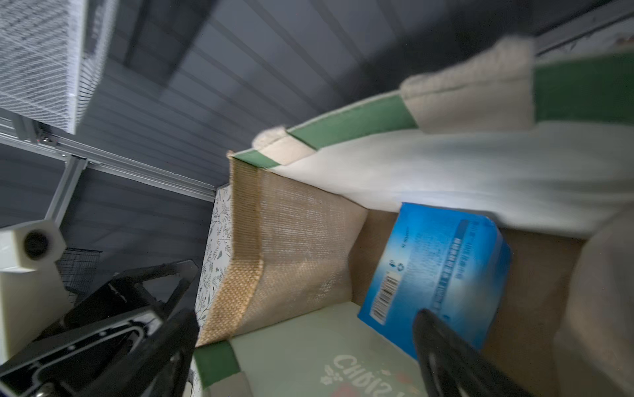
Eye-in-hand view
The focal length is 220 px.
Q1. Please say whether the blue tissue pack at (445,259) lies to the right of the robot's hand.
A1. yes

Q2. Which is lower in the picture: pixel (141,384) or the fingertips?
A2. In the picture, pixel (141,384) appears lower than the fingertips.

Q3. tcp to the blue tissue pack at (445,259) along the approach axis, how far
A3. Estimated 92 millimeters.

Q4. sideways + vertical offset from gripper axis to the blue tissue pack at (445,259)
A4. Go 123 millimeters right and 49 millimeters down.

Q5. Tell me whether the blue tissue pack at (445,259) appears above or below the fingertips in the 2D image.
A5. The blue tissue pack at (445,259) appears above the fingertips in the 2D image.

